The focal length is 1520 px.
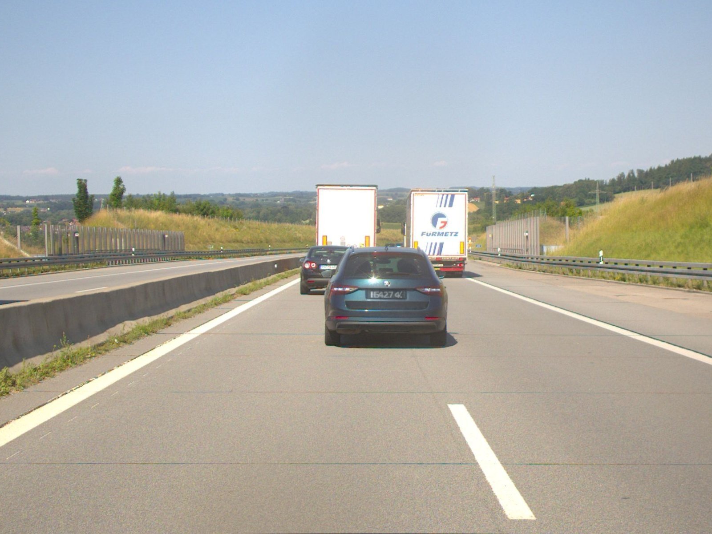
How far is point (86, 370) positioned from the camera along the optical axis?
59.1ft

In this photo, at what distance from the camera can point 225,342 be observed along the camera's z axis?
910 inches

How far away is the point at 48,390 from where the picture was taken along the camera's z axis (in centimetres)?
1557

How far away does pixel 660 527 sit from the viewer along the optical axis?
8187 millimetres

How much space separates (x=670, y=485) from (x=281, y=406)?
5.29 metres

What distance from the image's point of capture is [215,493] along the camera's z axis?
928 centimetres

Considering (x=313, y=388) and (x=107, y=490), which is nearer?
(x=107, y=490)

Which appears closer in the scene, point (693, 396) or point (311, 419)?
point (311, 419)

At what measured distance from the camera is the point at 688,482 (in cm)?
990

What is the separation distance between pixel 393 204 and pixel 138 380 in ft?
156

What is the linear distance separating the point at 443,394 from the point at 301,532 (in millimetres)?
7384

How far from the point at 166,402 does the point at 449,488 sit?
555cm

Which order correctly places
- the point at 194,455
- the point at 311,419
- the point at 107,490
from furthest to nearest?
the point at 311,419
the point at 194,455
the point at 107,490

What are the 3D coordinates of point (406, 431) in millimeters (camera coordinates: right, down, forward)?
(405, 1326, 12340)

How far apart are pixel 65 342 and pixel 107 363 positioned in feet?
2.04

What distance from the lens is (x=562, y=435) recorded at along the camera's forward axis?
12.2 meters

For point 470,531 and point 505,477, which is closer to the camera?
point 470,531

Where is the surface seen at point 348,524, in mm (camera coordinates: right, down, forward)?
(-43, 1385, 8265)

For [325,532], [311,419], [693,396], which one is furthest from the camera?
[693,396]

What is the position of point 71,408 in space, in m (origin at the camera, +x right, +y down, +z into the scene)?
(-2.62, 1.29, 14.04)

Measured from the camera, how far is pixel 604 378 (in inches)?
682

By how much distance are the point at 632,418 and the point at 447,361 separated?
6.27 meters

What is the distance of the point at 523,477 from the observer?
10.1 meters
